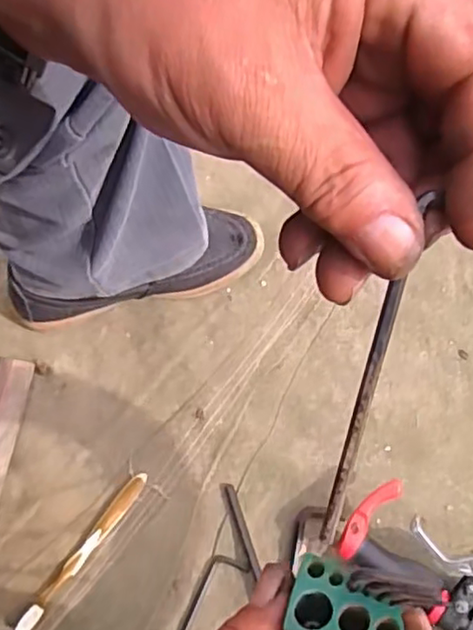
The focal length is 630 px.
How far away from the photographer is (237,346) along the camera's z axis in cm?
69.7

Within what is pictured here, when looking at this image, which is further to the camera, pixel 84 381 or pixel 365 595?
pixel 84 381

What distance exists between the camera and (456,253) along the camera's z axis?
0.689 m

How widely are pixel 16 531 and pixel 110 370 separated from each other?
0.183 metres

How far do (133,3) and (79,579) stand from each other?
2.048ft

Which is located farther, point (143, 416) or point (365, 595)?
point (143, 416)

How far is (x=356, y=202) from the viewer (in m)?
0.151

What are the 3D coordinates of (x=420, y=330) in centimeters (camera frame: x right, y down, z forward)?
(20.3, 1.7, 66.7)

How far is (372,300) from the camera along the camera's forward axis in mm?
673

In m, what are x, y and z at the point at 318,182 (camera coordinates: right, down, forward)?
(0.020, -0.032, 0.151)

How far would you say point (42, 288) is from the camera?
2.059 ft

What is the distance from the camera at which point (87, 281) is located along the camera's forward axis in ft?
1.935

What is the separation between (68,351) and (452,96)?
2.065 ft

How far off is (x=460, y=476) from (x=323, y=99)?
0.564m

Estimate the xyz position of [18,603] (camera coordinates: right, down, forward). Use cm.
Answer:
(-20.8, 28.3, 66.2)

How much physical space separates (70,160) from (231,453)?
37.2 cm

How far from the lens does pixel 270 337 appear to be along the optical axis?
2.289 ft

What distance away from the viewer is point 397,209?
0.152 metres

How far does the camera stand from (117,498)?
680 millimetres

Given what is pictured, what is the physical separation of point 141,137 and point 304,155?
32.0 cm
